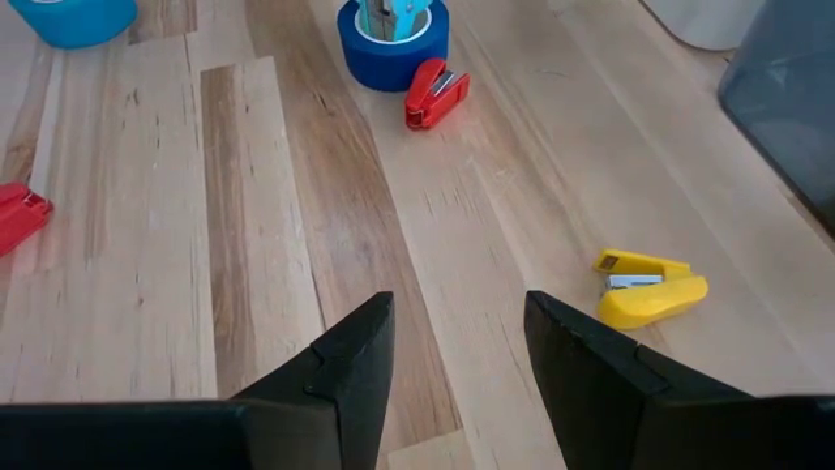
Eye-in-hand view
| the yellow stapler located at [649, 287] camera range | 16.0 cm |
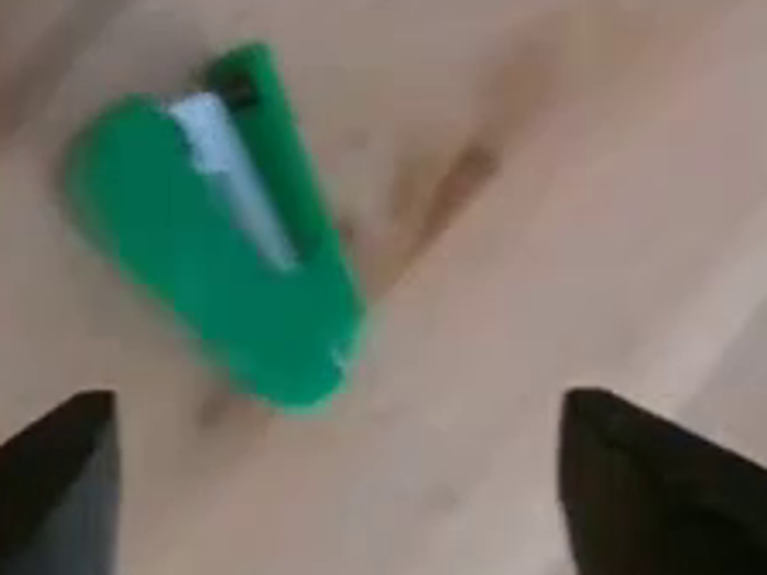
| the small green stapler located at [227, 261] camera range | 12.0 cm |
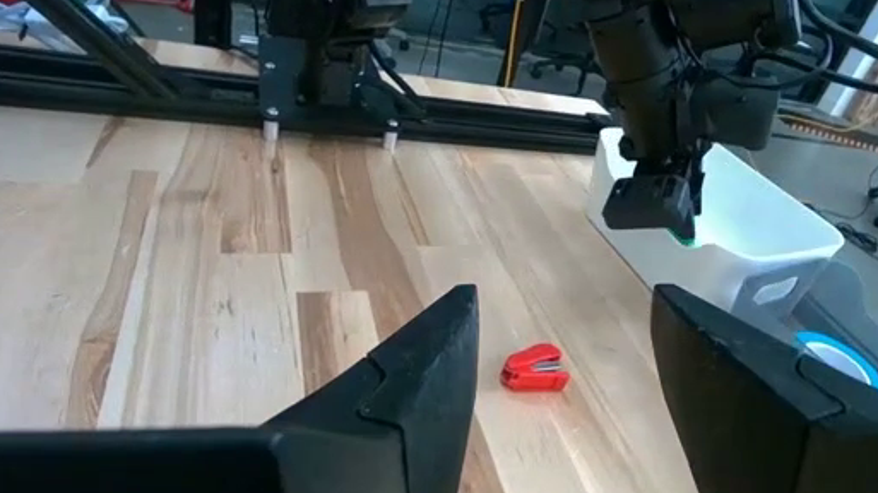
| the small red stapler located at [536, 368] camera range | 33.2 cm |
